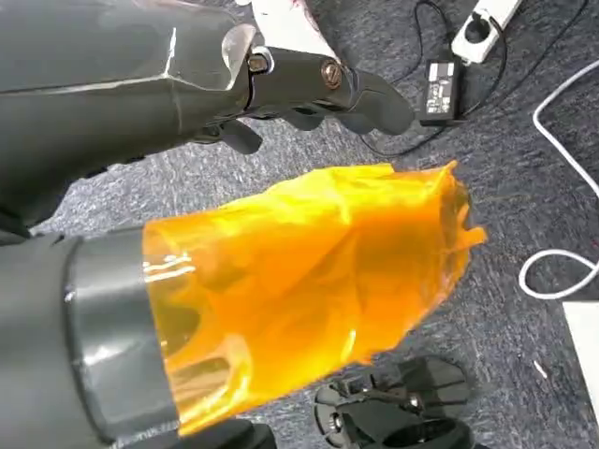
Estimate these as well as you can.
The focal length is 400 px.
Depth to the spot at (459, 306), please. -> 607 millimeters
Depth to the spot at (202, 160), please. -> 865 millimeters
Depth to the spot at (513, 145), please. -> 613 millimeters
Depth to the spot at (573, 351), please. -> 538 millimeters
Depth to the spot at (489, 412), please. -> 566 millimeters
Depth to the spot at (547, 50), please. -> 618 millimeters
